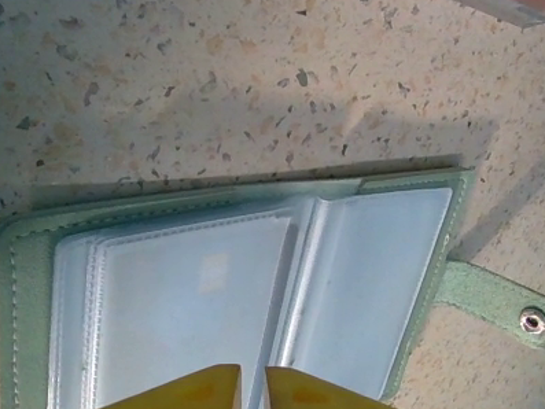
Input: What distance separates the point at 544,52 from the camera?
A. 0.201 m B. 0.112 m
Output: A.
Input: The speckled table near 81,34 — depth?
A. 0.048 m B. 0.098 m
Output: B.
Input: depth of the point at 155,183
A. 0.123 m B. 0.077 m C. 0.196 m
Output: A.
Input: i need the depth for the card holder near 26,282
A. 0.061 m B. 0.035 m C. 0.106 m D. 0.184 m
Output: C.
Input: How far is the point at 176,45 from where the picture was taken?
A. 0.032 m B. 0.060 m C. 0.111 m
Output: C.
